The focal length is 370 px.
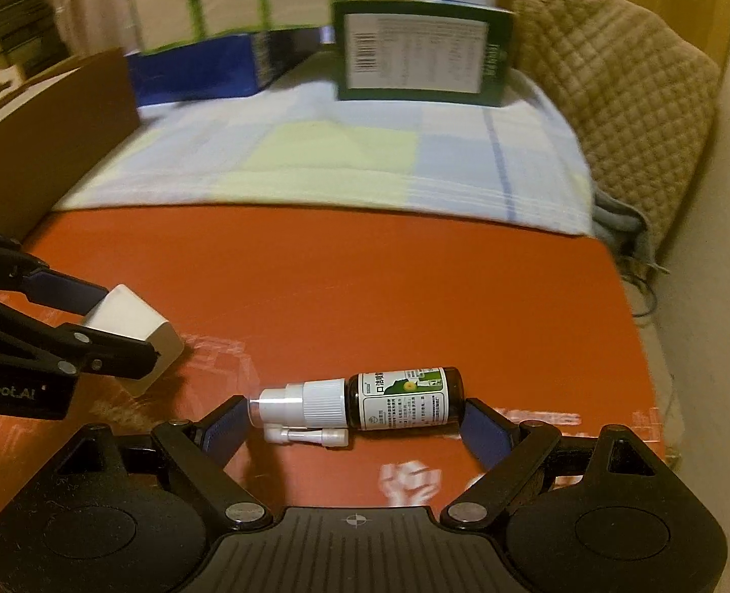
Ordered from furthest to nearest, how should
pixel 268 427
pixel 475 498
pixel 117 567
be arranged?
1. pixel 268 427
2. pixel 475 498
3. pixel 117 567

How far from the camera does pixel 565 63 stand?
47.3cm

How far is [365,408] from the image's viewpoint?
0.137 meters

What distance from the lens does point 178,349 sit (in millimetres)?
178

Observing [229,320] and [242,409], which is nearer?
[242,409]

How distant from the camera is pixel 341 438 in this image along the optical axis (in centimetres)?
14.9

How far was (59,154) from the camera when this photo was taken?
290 millimetres

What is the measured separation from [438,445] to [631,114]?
673 mm

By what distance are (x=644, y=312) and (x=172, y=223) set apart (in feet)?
2.677

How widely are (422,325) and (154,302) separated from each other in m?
0.165

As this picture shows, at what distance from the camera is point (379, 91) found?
0.412 meters

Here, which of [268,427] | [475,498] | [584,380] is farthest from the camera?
[584,380]

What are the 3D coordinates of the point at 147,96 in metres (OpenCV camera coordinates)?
(-0.328, -0.310, 0.454)

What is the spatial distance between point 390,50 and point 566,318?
0.349m

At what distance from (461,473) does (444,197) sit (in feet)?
0.664

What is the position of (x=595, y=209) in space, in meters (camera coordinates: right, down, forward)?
(0.429, -0.165, 0.604)

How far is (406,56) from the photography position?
14.80 inches

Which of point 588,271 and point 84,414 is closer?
point 84,414

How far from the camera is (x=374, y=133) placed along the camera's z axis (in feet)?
1.168

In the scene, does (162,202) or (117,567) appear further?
(162,202)

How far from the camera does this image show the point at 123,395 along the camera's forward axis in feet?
0.564

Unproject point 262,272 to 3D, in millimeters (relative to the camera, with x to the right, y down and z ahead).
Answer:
(-64, -15, 233)

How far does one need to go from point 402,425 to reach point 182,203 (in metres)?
0.256
